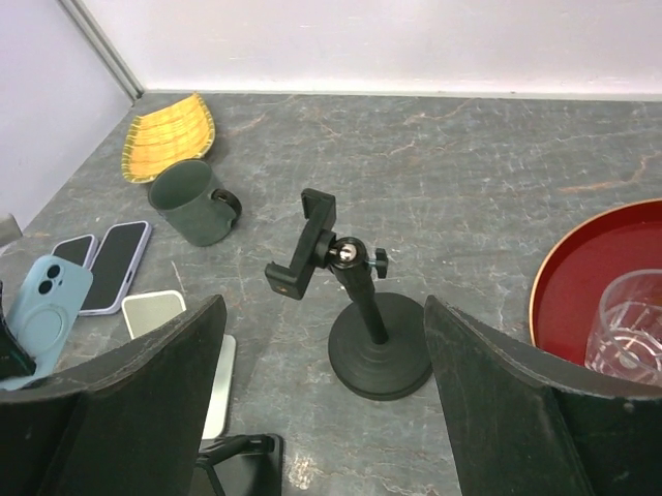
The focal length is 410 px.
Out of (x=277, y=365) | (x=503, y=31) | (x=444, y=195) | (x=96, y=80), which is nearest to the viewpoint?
(x=277, y=365)

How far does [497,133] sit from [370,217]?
21.0 cm

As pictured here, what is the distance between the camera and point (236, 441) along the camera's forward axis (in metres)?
0.353

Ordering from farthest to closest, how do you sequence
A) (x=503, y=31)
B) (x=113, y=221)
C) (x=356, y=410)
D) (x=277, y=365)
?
(x=113, y=221) > (x=503, y=31) > (x=277, y=365) > (x=356, y=410)

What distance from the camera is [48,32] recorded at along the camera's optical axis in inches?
29.49

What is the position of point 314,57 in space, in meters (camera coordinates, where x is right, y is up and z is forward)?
(-0.024, 0.324, 0.679)

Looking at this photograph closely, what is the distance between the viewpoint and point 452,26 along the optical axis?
1.833 feet

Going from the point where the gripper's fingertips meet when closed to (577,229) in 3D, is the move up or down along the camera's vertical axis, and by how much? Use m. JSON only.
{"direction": "up", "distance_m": 0.040}

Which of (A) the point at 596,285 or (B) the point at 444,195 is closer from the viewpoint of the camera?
(A) the point at 596,285

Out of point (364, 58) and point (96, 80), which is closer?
point (364, 58)

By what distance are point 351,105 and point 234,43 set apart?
0.825 ft

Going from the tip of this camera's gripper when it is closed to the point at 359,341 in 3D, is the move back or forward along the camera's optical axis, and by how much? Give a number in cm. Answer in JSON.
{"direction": "forward", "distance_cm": 25.5}

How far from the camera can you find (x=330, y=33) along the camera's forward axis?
63.4 cm

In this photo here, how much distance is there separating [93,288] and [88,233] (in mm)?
138

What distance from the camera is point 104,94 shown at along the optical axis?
0.868 meters

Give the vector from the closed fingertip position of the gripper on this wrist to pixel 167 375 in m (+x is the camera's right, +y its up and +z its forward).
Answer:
(-0.037, -0.010, -0.053)

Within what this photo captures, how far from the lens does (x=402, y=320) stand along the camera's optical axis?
16.13 inches

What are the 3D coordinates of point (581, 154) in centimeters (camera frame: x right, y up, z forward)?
(30.8, 11.5, 48.8)

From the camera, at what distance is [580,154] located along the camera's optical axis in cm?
48.9

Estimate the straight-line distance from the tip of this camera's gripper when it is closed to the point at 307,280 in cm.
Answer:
12.8

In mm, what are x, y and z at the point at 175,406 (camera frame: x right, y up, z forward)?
(-38, -39, 100)

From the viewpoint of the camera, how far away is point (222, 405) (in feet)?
1.355

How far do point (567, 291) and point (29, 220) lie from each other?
85.4 cm

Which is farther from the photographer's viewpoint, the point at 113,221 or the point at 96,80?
the point at 96,80

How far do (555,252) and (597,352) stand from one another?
10.7cm

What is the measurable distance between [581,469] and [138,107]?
3.148ft

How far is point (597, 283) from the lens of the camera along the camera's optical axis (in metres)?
0.394
